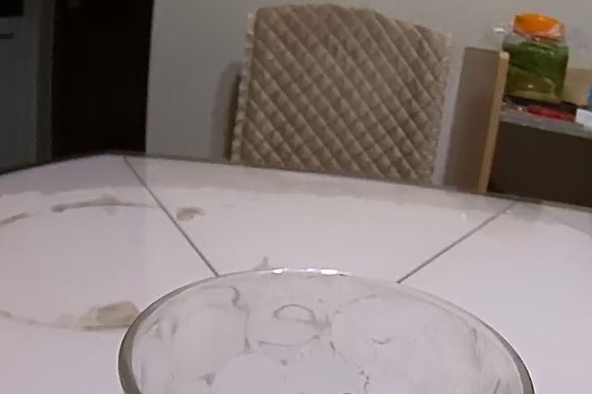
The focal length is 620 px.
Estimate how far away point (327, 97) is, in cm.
120.5
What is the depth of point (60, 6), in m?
2.700
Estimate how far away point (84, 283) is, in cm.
34.2
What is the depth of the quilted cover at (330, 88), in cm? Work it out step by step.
Actual size ≈ 41.1 cm
Opposite edges: (243, 78), (443, 103)
Size in the image = √((443 − 243)² + (103 − 78)²) = 202 px
Distance = focal length × actual size / size in the image = 620 × 41.1 / 202 = 126.1 cm
